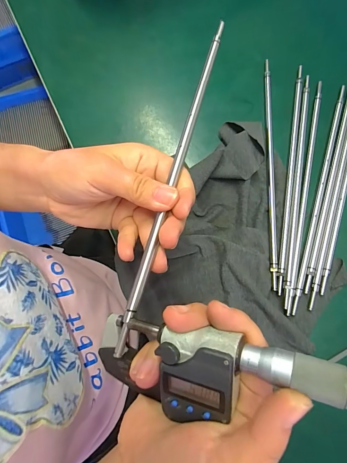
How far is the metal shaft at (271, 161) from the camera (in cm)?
31.1
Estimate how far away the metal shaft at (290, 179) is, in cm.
31.1
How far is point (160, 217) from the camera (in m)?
0.202
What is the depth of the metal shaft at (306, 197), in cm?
30.5
